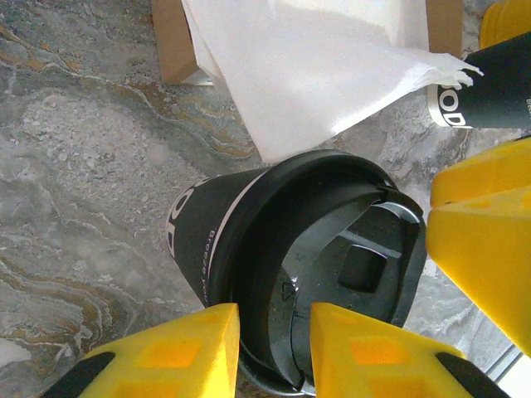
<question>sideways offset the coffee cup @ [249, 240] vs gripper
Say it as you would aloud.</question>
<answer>Left by seven millimetres.</answer>
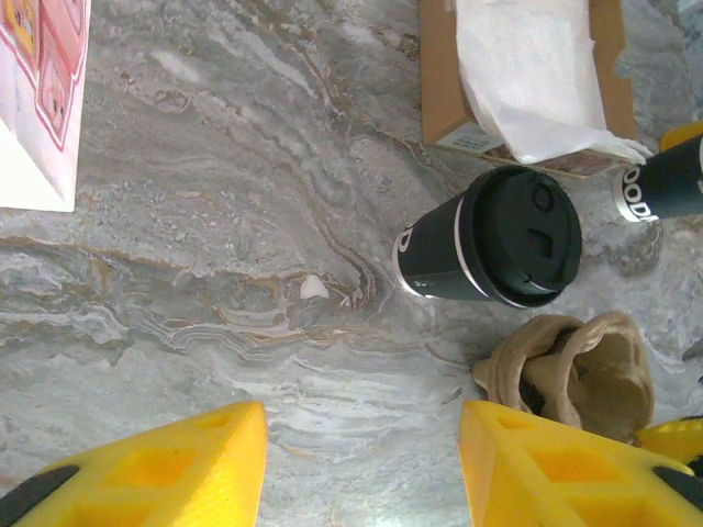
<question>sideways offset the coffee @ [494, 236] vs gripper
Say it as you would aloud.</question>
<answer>Right by seventy-three millimetres.</answer>
